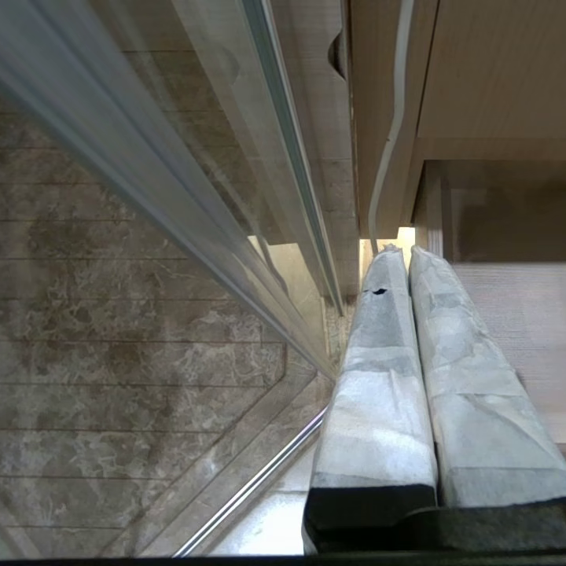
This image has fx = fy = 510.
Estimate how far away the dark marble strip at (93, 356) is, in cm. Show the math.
Physical span ≈ 6.4 cm
Endpoints: (93, 342), (93, 383)
Span in pixels = 383 - 342 = 41 px
Distance = focal length * physical span / span in pixels = 510 * 6.4 / 41 = 79.6 cm
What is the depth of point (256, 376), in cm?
82.2
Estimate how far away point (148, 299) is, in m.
0.84
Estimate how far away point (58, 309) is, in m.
0.83
